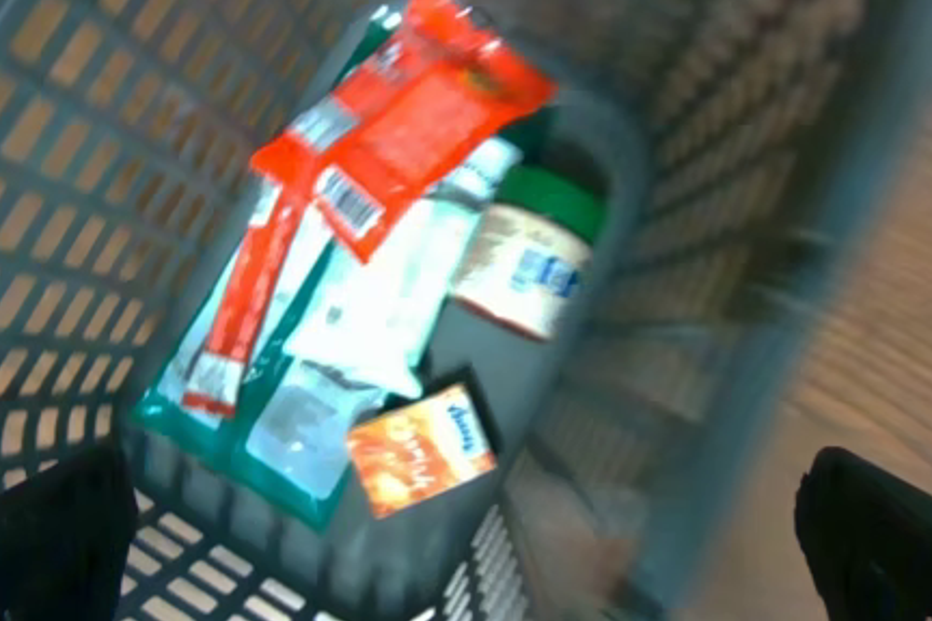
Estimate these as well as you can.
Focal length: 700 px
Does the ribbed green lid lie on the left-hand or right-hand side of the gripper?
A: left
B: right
B: right

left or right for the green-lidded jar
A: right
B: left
A: right

